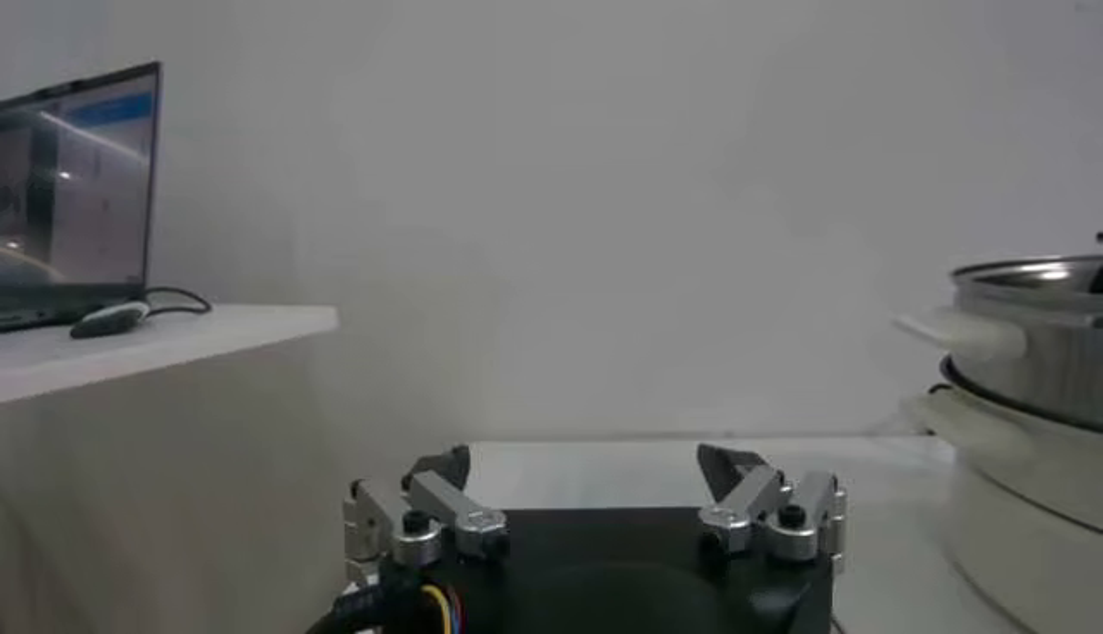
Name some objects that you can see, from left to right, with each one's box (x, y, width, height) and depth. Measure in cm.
black laptop: [0, 64, 160, 265], 65.0 cm
computer mouse: [71, 301, 79, 38], 43.6 cm
white steamer pot: [901, 389, 202, 140], 31.4 cm
white steamer pot: [944, 463, 159, 171], 32.8 cm

